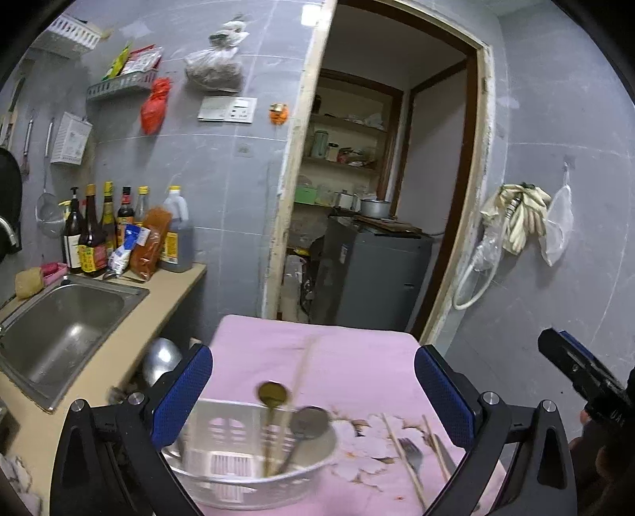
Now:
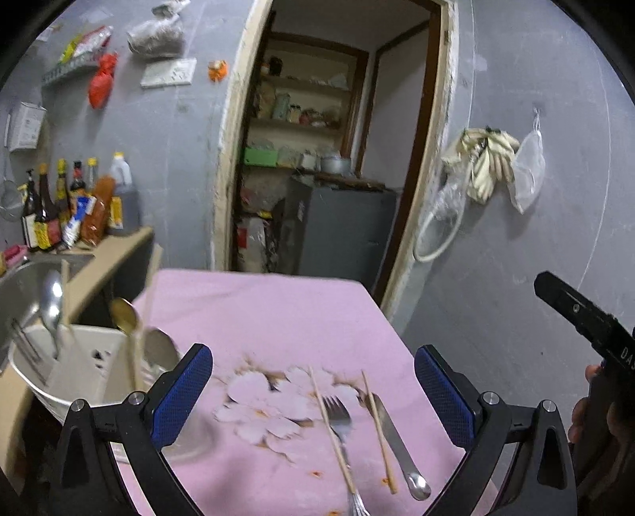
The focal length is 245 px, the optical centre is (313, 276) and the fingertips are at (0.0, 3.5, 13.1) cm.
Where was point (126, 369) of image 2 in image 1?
[259, 437]
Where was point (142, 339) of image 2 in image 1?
[289, 413]
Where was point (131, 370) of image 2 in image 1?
[266, 439]
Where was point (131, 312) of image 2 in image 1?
[281, 390]
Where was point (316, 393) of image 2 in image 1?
[392, 435]
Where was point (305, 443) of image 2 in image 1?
[390, 476]
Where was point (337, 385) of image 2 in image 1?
[406, 428]
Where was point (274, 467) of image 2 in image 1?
[369, 497]
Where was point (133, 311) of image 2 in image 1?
[283, 389]
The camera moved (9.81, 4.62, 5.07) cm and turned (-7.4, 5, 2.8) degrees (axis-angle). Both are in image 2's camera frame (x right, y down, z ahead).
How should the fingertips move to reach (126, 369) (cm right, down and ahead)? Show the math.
In image 1: (259, 437)
Lens distortion: too large to triangulate
Estimated depth ≈ 14.4 cm
Right of the camera ≈ -15.2 cm
Down from the camera ≈ 7.5 cm
From the fingertips = (right, down, depth) − fingertips = (-15.2, 7.5, 14.4) − (0.0, 3.5, 13.1) = (-15.2, 4.0, 1.3) cm
Is that point where the fingertips would close? no
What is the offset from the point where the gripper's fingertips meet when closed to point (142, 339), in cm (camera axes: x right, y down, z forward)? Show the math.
In image 1: (289, 413)
Lens distortion: too large to triangulate
Estimated depth ≈ 14.9 cm
Right of the camera ≈ -13.1 cm
Down from the camera ≈ 4.8 cm
From the fingertips = (right, down, depth) − fingertips = (-13.1, 4.8, 14.9) − (0.0, 3.5, 13.1) = (-13.1, 1.3, 1.8) cm
Is that point where the fingertips would close? no
